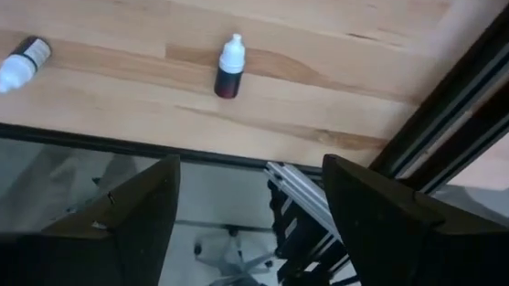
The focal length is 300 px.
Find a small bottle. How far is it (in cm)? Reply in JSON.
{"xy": [28, 56], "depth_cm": 19.3}
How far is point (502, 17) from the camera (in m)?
0.202
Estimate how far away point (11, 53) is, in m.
0.194
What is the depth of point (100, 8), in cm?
19.5
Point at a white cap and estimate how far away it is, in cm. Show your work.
Position in the image: (232, 60)
Endpoints: (232, 39), (232, 72)
Apparent size = 72 - 39 = 33 px
Real size ≈ 2.2 cm
Distance = focal length * real size / apparent size = 300 * 2.2 / 33 = 20.0 cm
